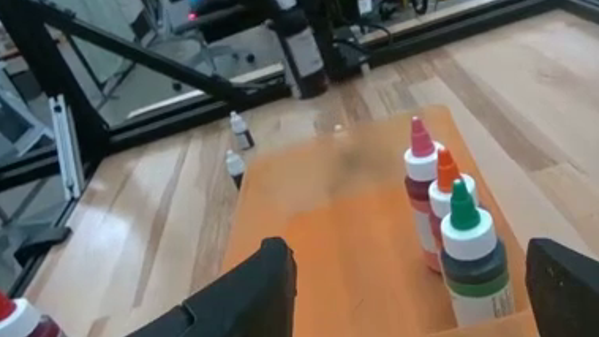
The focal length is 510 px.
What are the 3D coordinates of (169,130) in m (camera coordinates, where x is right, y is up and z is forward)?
(-0.191, 0.057, 0.804)

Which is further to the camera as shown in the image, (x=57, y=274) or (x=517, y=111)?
(x=57, y=274)

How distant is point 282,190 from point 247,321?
40.7 centimetres

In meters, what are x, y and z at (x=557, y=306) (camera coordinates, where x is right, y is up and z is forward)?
(0.046, -0.025, 0.087)

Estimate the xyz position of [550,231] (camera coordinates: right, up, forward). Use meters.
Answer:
(0.187, -0.047, 0.362)

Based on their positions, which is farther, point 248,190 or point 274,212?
point 274,212

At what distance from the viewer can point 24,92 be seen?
2443mm

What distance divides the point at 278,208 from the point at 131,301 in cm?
15.1

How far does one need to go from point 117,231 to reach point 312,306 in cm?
29.8

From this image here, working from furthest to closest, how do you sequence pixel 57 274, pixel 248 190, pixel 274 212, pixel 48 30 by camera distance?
pixel 48 30, pixel 57 274, pixel 274 212, pixel 248 190

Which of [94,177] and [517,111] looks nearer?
[517,111]

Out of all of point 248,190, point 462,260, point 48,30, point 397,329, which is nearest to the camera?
point 462,260

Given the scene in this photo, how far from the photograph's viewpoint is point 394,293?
36.6 cm

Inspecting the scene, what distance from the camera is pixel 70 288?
526mm

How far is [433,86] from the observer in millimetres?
645

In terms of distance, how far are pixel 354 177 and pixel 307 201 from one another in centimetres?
5.1

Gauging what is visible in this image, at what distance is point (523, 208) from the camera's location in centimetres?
39.4

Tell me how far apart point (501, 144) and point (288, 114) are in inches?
12.82

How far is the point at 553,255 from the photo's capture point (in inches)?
3.55

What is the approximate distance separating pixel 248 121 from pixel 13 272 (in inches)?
13.21

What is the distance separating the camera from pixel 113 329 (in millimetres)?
447

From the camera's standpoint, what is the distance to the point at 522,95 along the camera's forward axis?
1.796ft

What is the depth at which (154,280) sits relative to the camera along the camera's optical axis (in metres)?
0.49
